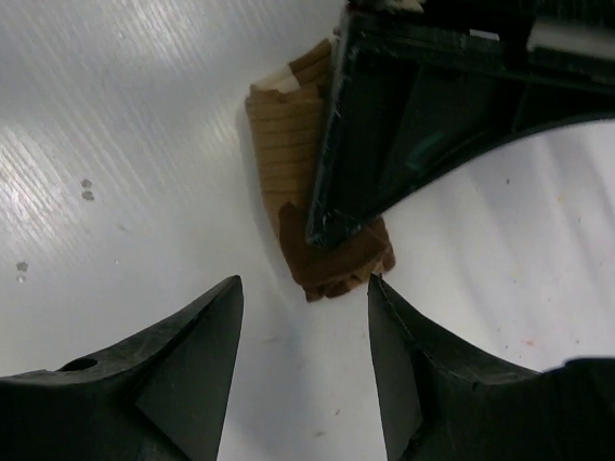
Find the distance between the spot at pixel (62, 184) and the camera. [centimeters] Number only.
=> 18.1
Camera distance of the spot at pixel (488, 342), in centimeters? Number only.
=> 25.3
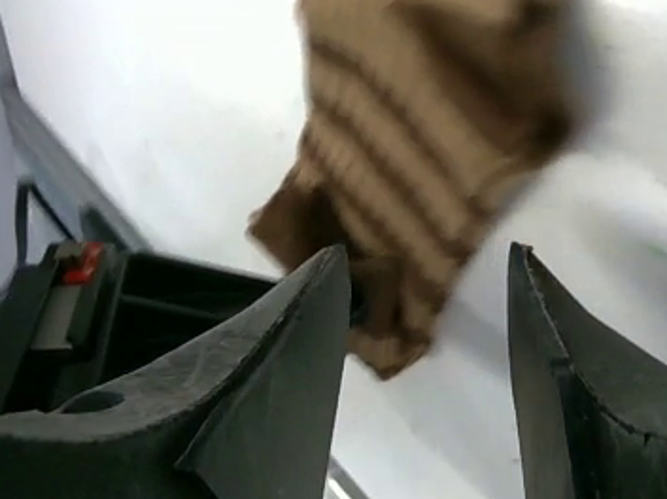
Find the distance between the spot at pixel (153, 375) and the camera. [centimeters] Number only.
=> 9.1
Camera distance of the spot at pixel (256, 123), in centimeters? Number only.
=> 31.2
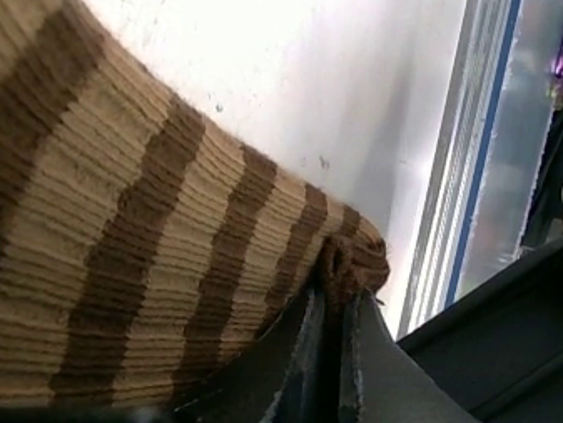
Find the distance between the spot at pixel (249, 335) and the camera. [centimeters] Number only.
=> 11.8
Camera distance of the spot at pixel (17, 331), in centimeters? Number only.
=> 6.5
